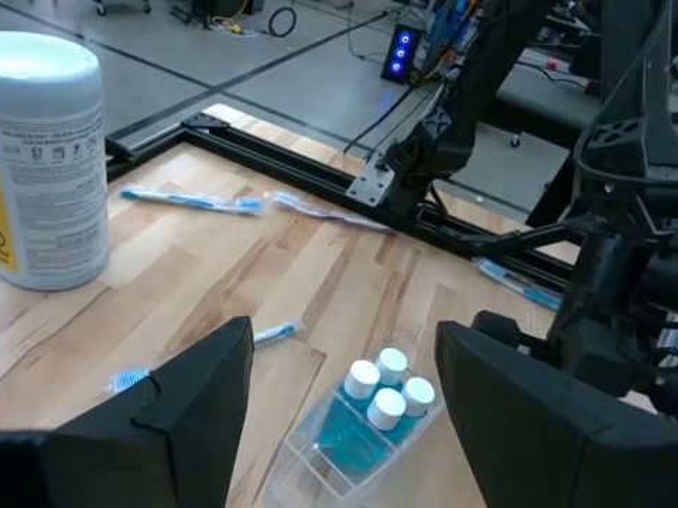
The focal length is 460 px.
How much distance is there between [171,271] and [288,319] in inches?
5.57

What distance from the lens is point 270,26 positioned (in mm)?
4306

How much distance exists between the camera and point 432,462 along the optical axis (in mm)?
409

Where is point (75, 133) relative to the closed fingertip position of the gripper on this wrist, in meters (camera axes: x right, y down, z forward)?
(-0.213, -0.117, 0.242)

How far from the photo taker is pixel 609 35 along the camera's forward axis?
1.337 feet

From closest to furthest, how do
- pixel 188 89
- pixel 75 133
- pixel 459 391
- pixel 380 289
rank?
pixel 459 391 < pixel 75 133 < pixel 380 289 < pixel 188 89

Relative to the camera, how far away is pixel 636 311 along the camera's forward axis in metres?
0.388

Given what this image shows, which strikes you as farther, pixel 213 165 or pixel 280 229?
pixel 213 165

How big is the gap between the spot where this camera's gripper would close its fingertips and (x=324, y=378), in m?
0.350

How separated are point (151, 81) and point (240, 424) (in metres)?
3.257

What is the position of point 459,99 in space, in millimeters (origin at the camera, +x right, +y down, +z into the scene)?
(143, -185, 561)

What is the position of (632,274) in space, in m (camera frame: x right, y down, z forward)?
(0.244, 0.017, 0.399)

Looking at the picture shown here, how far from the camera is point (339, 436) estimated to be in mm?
341

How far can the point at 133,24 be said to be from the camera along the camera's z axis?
11.843ft

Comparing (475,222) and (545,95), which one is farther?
(545,95)

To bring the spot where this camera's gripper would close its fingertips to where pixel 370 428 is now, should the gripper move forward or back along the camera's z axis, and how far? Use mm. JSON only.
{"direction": "forward", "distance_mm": 216}

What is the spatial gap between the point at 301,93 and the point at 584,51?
2525 millimetres

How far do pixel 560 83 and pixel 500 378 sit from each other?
1185 mm

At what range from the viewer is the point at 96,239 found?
1.418 feet

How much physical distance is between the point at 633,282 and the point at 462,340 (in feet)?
1.239

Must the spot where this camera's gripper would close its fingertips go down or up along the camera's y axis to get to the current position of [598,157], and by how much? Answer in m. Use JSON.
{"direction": "up", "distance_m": 0.103}

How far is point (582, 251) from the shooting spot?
0.432m

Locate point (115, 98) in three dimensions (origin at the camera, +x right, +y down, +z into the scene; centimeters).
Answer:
(-131.8, -92.0, 259.2)

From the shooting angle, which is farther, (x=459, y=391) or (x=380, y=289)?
(x=380, y=289)

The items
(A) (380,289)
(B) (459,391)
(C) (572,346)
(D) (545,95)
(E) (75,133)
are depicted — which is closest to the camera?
(B) (459,391)

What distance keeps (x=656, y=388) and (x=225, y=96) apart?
301.3 centimetres

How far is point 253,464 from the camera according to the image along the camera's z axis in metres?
0.359
